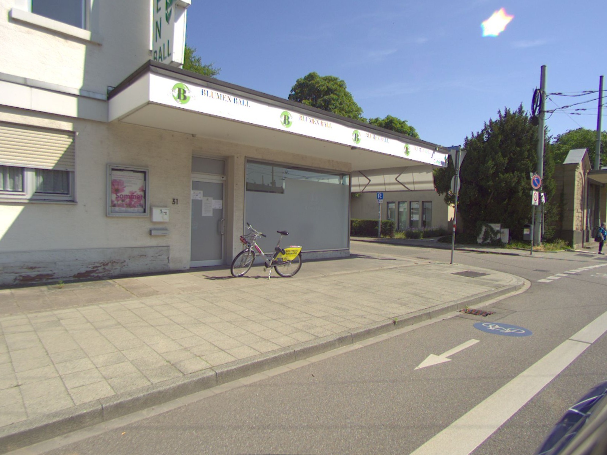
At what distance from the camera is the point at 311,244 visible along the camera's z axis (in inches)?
451

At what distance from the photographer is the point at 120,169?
7.42 metres

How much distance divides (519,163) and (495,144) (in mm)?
1680

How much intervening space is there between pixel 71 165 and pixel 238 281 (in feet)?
12.6

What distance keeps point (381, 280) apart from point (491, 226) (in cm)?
1359

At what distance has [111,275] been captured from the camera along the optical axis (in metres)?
7.38

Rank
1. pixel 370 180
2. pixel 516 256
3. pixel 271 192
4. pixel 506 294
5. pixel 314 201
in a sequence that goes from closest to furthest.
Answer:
pixel 506 294
pixel 271 192
pixel 314 201
pixel 370 180
pixel 516 256

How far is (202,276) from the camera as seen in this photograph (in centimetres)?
784

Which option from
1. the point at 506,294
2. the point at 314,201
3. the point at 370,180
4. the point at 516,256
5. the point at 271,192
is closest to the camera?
the point at 506,294

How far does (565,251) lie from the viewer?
738 inches

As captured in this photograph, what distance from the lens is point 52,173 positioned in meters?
6.63

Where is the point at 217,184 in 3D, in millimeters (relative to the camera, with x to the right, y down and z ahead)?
(-2131, -1004, 9112)

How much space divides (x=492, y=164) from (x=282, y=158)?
13.0m

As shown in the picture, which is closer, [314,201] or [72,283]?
[72,283]

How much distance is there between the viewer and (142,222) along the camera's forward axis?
7.82 meters

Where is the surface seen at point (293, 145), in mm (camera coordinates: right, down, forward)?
(-283, -2064, 9846)

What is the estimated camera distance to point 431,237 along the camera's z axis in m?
23.7

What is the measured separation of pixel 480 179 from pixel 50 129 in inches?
776

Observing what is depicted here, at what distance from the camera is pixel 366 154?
1114cm

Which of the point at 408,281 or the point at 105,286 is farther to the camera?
the point at 408,281

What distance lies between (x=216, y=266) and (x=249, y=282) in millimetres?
1742

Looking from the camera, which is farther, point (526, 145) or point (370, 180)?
point (526, 145)

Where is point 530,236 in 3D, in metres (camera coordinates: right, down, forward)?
(9.95, 0.35, 17.29)
